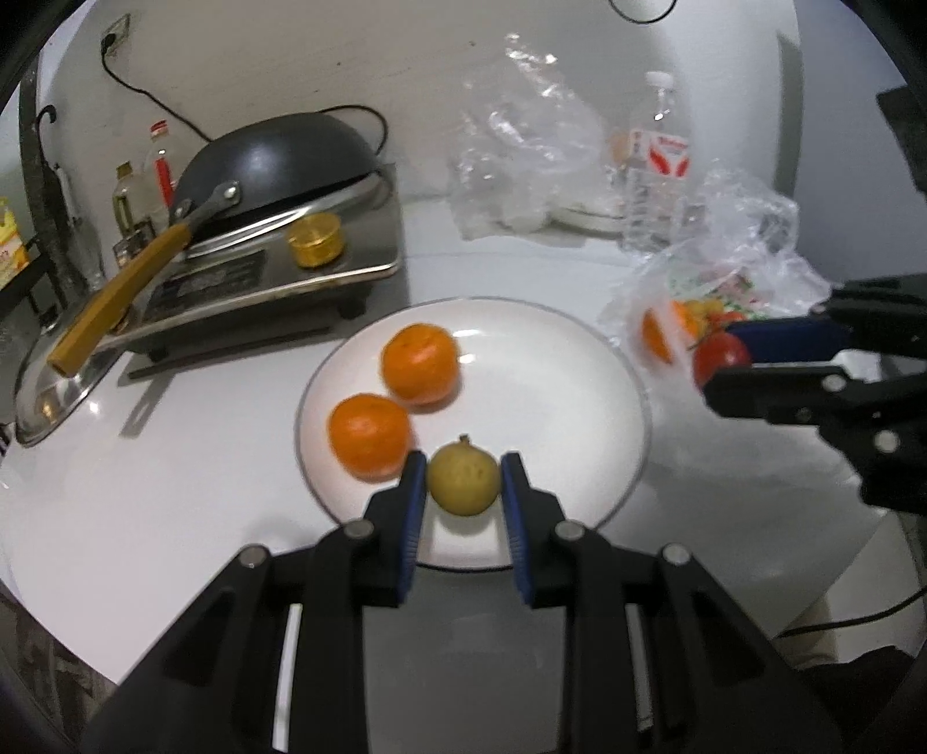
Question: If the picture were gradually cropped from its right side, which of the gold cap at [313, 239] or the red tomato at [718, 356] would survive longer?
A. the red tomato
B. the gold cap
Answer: B

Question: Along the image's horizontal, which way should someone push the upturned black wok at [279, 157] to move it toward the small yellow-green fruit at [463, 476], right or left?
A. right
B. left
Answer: A

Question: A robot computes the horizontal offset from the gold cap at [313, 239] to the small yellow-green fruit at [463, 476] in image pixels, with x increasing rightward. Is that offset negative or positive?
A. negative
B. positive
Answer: B

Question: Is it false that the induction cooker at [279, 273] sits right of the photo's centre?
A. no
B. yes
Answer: B

